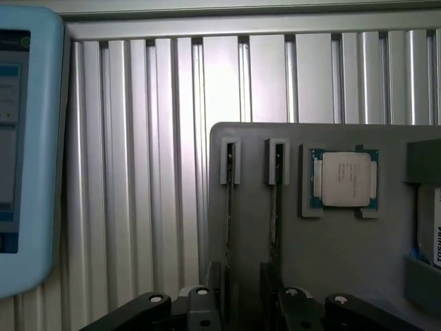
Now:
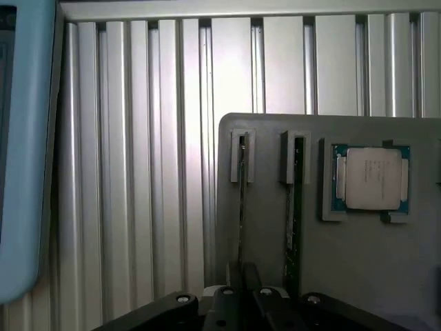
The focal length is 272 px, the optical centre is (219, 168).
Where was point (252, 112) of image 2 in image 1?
[240, 119]
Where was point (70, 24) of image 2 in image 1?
[76, 43]
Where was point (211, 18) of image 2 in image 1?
[203, 36]
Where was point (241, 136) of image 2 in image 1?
[229, 144]
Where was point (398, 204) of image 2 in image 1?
[368, 201]
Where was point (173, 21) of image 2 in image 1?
[169, 40]
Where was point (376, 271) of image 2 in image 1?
[351, 261]
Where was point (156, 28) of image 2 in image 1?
[153, 45]
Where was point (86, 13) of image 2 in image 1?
[90, 33]
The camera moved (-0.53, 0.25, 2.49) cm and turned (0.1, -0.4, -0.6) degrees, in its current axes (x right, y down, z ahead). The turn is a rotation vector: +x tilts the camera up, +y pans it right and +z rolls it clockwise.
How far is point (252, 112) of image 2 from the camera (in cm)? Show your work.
Match in image 1: (240, 119)
Lens distortion: small
Without the rotation = (240, 119) rotated by (-0.1, 0.4, 0.6) degrees = (242, 120)
Shift in x = 242 - 252 = -10 px
Pixels from centre = 242 - 219 = 23 px
Depth = (focal length * move right - pixels from centre * move ahead) / shift = (272 * (-0.53) - 23 * 2.49) / (-10) = (-144.16 - 57.27) / (-10) = -201.43 / (-10) = 20.1 cm
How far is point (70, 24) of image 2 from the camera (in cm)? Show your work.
Match in image 1: (76, 43)
Lens distortion: small
Without the rotation = (76, 43) rotated by (-0.1, 0.4, 0.6) degrees = (80, 43)
Shift in y = 43 - 24 = 19 px
Pixels from centre = 43 - 168 = -125 px
Depth = (focal length * move down - pixels from centre * move ahead) / shift = (272 * 0.25 - (-125) * 2.49) / 19 = (68 - (-311.25)) / 19 = 379.25 / 19 = 20.0 cm
